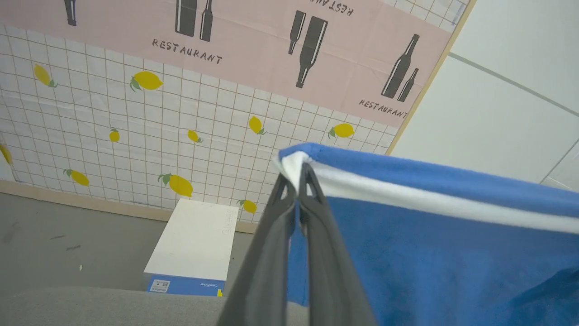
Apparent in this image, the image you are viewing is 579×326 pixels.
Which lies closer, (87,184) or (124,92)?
(124,92)

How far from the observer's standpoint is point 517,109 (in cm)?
92.7

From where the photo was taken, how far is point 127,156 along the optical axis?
696mm

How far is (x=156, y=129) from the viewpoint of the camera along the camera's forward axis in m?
0.657

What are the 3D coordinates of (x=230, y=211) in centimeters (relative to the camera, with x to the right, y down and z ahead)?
(-21.7, 21.3, 82.8)

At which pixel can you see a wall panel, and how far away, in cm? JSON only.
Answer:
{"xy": [135, 135], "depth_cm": 66.0}

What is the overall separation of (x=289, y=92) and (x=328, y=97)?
4.68 inches

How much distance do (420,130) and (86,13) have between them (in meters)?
1.152

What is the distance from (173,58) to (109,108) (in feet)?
0.814

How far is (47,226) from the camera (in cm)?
70.9

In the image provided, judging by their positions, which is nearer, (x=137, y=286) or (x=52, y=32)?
(x=52, y=32)

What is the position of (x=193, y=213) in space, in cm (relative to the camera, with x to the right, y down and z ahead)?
(-33.1, 20.7, 77.1)

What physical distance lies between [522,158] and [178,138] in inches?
62.74

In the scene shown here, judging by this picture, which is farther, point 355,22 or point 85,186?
point 85,186

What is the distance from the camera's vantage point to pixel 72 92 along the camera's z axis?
0.578 m

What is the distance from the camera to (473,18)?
727mm

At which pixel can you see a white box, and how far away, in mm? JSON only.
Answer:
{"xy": [194, 239], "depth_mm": 684}

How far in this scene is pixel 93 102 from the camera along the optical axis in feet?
1.960

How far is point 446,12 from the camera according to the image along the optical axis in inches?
22.34
